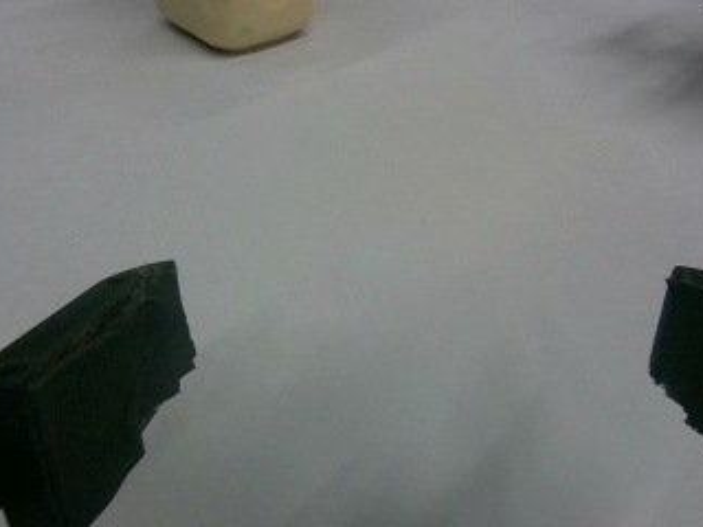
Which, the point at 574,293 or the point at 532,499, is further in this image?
the point at 574,293

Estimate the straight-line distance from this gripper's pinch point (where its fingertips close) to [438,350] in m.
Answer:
0.063

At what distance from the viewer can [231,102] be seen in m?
0.265

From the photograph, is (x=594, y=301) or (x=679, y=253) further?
(x=679, y=253)

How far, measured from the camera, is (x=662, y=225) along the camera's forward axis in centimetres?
22.6

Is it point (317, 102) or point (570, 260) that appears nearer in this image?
point (570, 260)

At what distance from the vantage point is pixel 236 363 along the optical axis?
16.0 centimetres

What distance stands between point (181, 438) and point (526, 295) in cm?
13.5

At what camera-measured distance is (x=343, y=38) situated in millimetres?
330

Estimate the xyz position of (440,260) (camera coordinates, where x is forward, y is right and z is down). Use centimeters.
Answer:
(19.9, 3.8, -0.1)

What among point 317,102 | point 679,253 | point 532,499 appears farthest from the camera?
point 317,102

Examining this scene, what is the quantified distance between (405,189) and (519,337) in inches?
3.51

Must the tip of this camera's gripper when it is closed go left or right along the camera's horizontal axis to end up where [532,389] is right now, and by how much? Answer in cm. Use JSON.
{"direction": "right", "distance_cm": 4.8}

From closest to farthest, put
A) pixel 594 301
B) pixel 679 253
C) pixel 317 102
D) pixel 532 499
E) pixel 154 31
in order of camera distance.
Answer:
1. pixel 532 499
2. pixel 594 301
3. pixel 679 253
4. pixel 317 102
5. pixel 154 31

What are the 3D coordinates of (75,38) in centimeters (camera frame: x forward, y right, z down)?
(29.8, -16.8, -13.8)

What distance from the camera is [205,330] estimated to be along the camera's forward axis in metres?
0.168

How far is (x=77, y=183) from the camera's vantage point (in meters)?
0.211

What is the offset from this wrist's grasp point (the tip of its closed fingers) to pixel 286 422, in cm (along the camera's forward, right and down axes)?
(3.5, -3.5, 4.2)

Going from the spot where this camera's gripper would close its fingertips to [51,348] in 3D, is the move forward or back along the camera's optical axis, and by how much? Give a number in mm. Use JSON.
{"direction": "back", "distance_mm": 50}

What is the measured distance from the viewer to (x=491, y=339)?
0.174 m

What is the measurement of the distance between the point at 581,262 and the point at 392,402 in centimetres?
11.0

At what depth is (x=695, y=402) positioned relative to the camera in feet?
0.246

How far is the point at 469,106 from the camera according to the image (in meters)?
0.284

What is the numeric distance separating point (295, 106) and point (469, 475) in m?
0.208

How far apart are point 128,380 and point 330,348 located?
0.098 meters

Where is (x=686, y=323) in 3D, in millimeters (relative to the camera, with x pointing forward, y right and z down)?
(75, 55, 10)

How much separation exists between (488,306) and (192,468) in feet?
0.385
